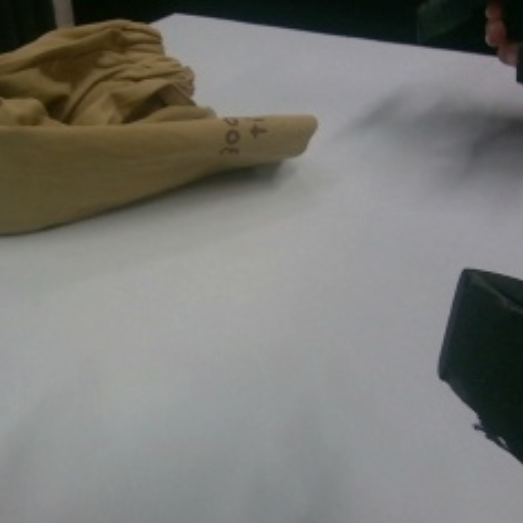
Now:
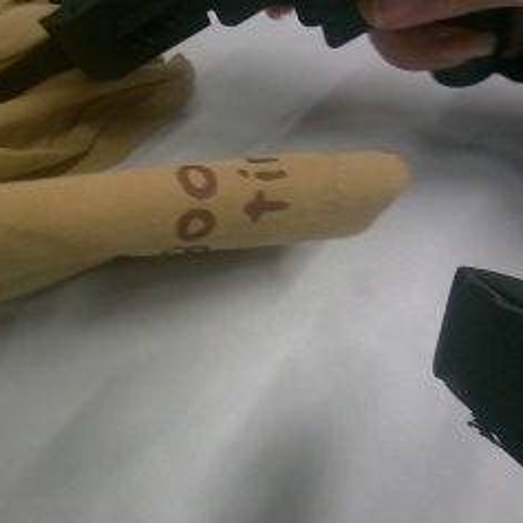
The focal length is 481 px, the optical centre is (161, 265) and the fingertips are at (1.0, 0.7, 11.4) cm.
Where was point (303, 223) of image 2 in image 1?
[276, 141]
